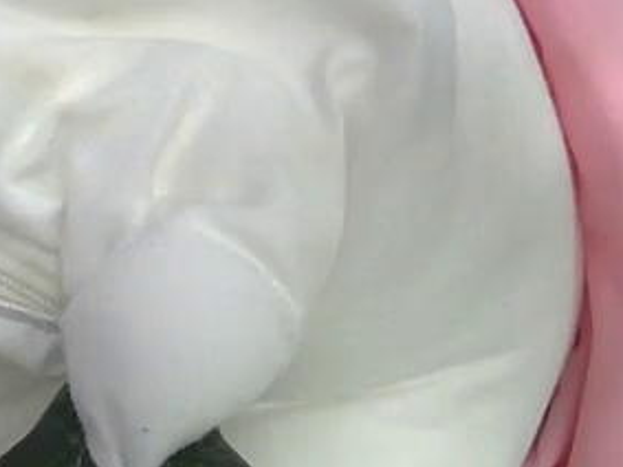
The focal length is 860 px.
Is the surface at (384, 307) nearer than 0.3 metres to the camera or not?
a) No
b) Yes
b
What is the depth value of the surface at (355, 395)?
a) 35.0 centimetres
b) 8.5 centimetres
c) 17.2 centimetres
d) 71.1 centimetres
c
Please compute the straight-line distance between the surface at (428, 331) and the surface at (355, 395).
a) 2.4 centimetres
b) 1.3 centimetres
a
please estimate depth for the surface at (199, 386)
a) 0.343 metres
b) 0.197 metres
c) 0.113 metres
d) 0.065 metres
c
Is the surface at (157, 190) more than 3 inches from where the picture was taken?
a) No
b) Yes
b
